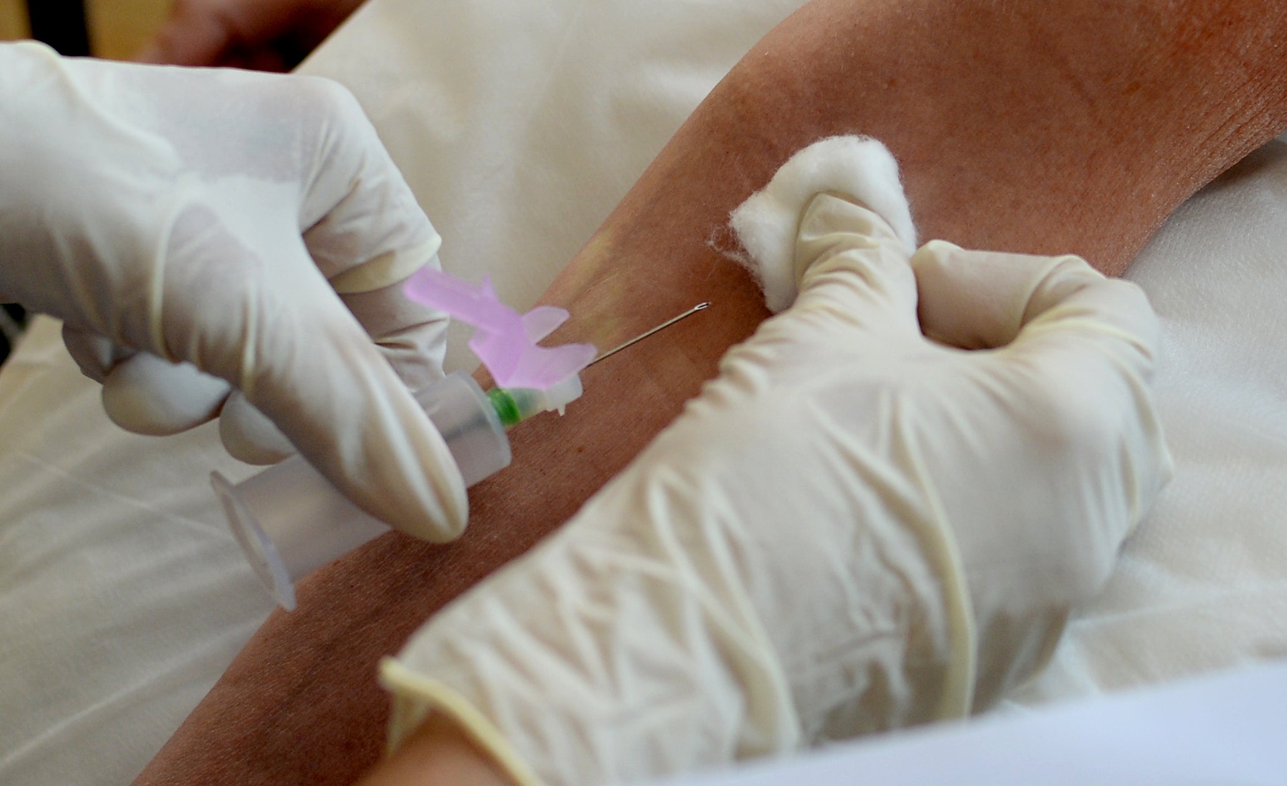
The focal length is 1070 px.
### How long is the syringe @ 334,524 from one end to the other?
Around 9.5 centimetres.

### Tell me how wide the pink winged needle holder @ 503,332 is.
Around 1.4 centimetres.

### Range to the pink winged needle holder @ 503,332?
Around 18.8 centimetres.

